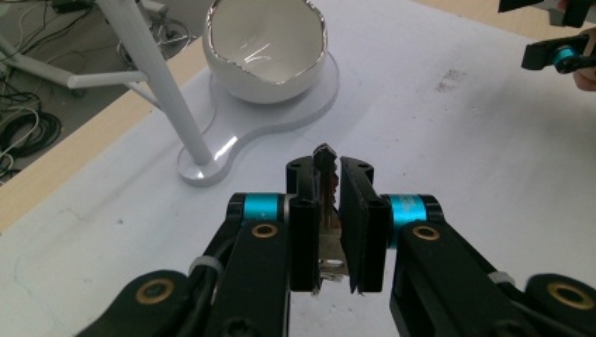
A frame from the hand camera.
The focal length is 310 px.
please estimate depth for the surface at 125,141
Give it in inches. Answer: Around 14.3 inches.
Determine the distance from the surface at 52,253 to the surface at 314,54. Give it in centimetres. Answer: Around 33.7 centimetres.
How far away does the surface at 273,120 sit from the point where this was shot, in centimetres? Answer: Around 35.2 centimetres.
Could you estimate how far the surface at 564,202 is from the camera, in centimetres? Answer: Around 29.8 centimetres.
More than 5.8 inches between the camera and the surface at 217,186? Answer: Yep.
